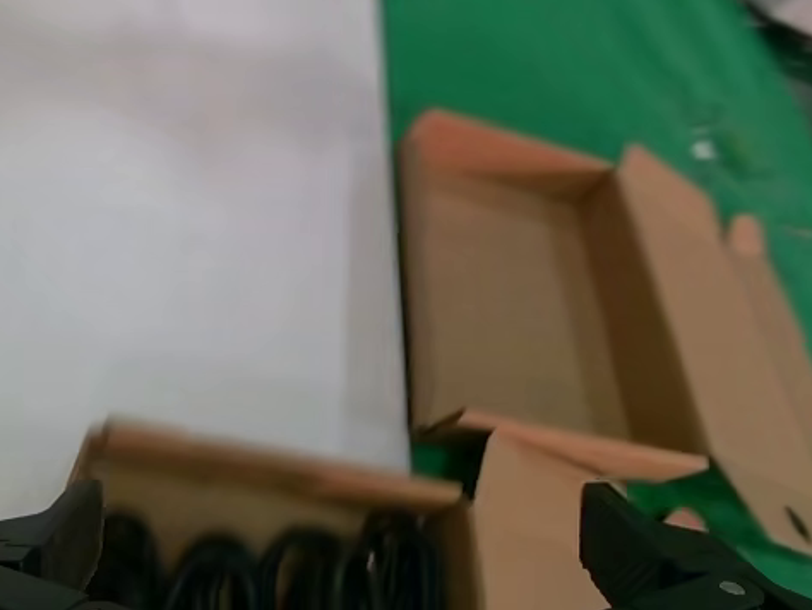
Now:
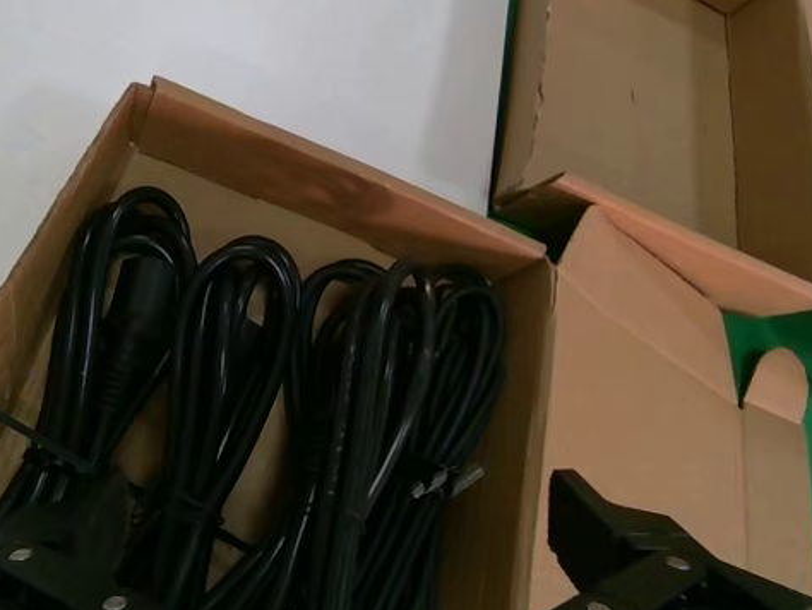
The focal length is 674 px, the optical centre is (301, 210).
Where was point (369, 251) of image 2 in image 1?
[313, 511]
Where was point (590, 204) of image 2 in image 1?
[490, 432]
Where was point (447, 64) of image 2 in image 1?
[352, 309]
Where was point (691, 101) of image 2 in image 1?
[561, 289]
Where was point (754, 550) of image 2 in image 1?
out of view
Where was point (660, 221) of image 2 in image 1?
[551, 432]
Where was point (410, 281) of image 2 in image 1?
[353, 548]
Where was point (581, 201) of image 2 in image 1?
[483, 430]
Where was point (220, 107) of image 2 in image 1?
[168, 434]
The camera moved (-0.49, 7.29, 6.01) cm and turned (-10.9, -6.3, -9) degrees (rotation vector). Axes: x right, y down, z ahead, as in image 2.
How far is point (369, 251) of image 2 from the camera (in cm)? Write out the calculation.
Match in image 1: (313, 511)
Lens distortion: small
Corrected for the turn = (313, 511) rotated by (10.9, 6.3, 9) degrees = (349, 373)
Parallax in y = 373 − 251 = 122 px
Pixels from centre = 373 − 210 = 163 px
Depth = (focal length × move down − pixels from centre × move ahead) / parallax = (674 × 7.29 − 163 × 6.01) / 122 = (4913.46 − 979.63) / 122 = 3933.83 / 122 = 32.2 cm
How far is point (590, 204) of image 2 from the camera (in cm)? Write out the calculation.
Match in image 1: (490, 432)
Lens distortion: small
Corrected for the turn = (490, 432) rotated by (10.9, 6.3, 9) degrees = (534, 334)
Parallax in y = 334 − 204 = 130 px
Pixels from centre = 334 − 210 = 124 px
Depth = (focal length × move down − pixels from centre × move ahead) / parallax = (674 × 7.29 − 124 × 6.01) / 130 = (4913.46 − 745.24) / 130 = 4168.22 / 130 = 32.1 cm
